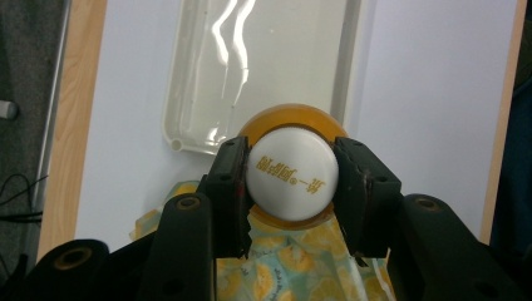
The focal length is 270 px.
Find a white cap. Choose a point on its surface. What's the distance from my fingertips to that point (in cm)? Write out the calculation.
Where the fingertips would meet: at (289, 168), depth ≈ 11.4 cm
White cap: at (292, 166), depth ≈ 9.0 cm
Forward = object depth − fingertip depth = 9.0 − 11.4 = -2.4 cm
Right of the fingertips ≈ -0.1 cm
Down from the fingertips ≈ -0.2 cm
Total distance = √(forward² + right² + down²) = √((-2.4)² + (-0.1)² + (-0.2)²) = 2.4 cm
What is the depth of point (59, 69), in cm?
115.3
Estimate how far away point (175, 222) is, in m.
0.07
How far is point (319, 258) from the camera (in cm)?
29.4
